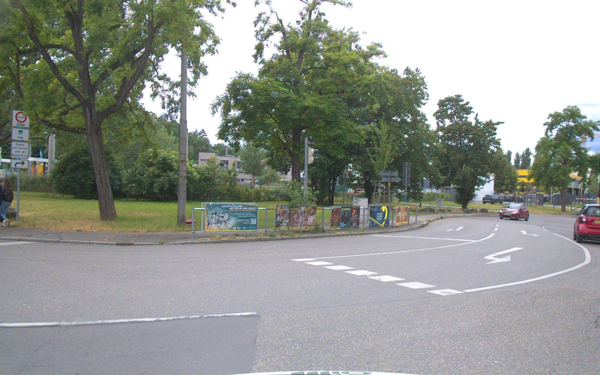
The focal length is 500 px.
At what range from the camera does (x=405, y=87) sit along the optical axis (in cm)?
4458

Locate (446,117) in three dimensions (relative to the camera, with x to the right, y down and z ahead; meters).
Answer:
(16.10, -7.21, 57.45)

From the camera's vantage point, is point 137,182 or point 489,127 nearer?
point 137,182

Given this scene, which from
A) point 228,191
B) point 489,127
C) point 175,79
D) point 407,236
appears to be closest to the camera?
point 407,236

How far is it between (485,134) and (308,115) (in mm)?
34727

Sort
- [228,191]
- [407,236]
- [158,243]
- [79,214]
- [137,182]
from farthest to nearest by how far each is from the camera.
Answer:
[228,191] → [137,182] → [79,214] → [407,236] → [158,243]

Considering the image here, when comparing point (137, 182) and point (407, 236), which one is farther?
point (137, 182)

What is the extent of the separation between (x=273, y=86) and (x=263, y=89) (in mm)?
473

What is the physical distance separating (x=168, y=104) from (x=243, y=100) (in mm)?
3393

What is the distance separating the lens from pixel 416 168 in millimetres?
43249

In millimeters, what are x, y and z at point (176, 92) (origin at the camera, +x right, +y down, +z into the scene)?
(-5684, -3876, 22237)

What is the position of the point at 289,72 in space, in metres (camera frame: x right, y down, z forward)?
(-0.72, -4.98, 23.42)

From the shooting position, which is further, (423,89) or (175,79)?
(423,89)

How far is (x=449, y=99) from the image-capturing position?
56.3 meters

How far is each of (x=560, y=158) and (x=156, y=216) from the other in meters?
54.9

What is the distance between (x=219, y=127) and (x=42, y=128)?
26.5 feet

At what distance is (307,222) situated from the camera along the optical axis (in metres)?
18.8

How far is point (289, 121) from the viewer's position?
24680mm

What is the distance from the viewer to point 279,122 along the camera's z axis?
78.2 feet

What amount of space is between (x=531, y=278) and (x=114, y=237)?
12450mm

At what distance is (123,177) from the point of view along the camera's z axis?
3966 centimetres

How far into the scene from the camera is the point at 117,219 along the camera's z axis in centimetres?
1981

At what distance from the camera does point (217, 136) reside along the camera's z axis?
24.5 meters
